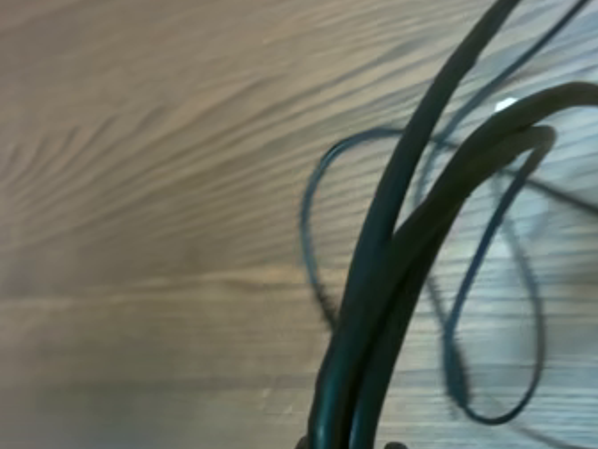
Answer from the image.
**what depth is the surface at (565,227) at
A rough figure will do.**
roughly 30 centimetres

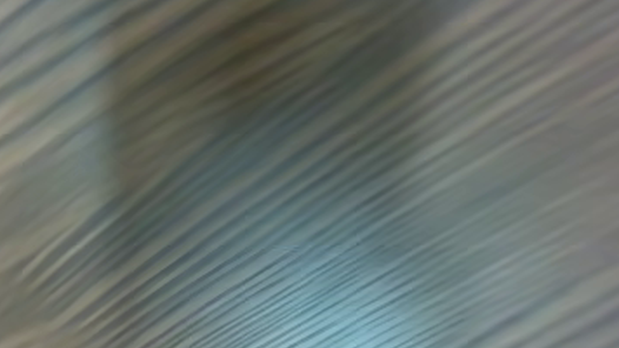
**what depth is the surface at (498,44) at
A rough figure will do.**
roughly 14 centimetres

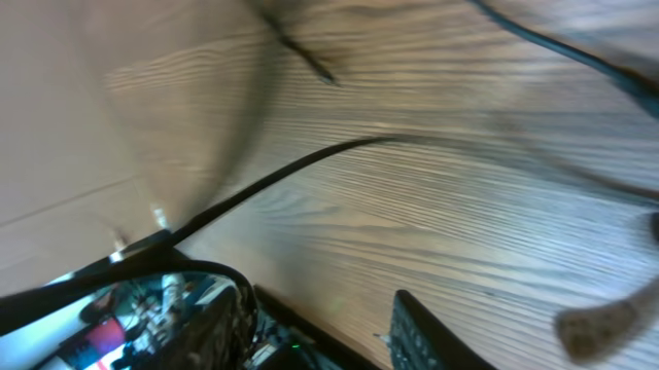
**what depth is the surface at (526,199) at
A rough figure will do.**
roughly 19 centimetres

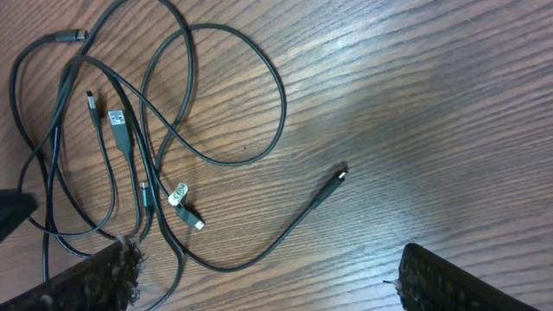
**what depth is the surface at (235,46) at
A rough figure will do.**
roughly 22 centimetres

